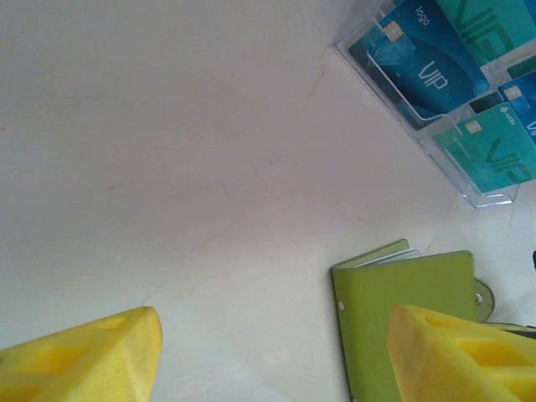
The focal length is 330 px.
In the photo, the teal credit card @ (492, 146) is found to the right of the gripper.
